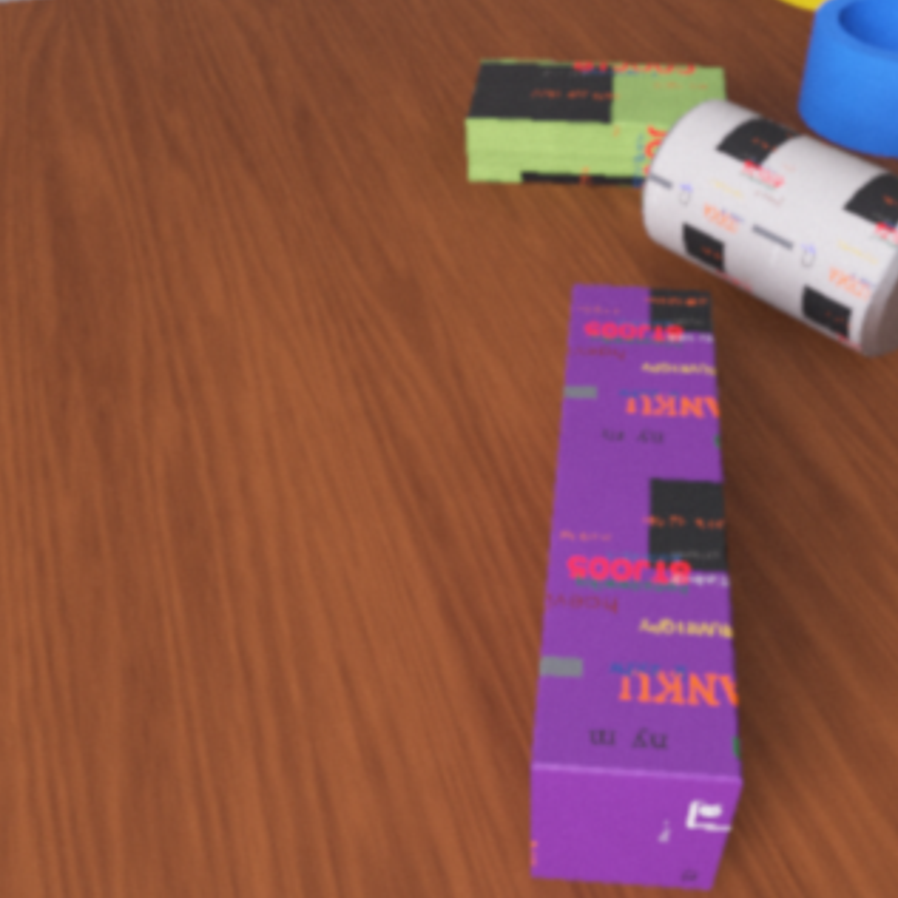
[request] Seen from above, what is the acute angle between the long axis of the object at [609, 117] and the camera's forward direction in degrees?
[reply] 79°
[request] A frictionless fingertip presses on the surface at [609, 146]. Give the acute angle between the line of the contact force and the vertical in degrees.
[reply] 90°
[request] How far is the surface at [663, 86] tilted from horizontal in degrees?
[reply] 0°
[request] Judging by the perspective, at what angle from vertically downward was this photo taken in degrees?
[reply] 47°
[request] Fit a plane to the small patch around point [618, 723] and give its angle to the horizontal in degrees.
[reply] 0°
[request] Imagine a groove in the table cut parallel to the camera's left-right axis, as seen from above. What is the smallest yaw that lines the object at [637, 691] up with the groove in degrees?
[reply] 82°
